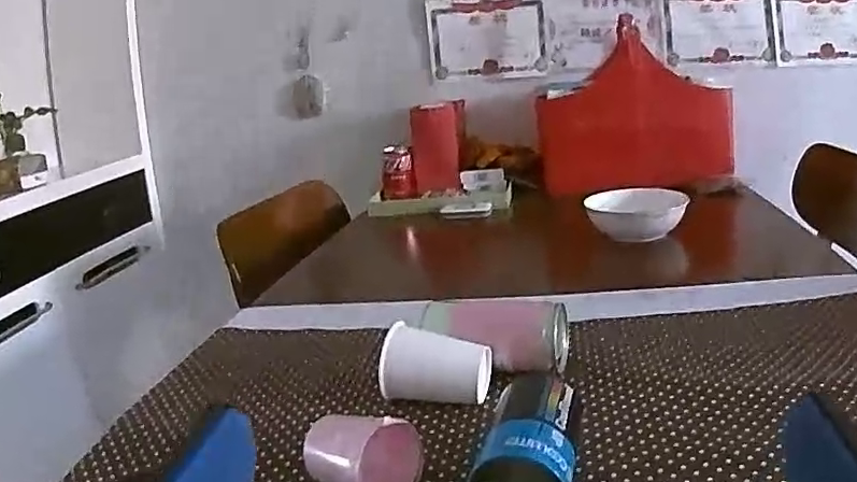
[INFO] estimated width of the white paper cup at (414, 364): 2.4 in
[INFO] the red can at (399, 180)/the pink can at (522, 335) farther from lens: the red can
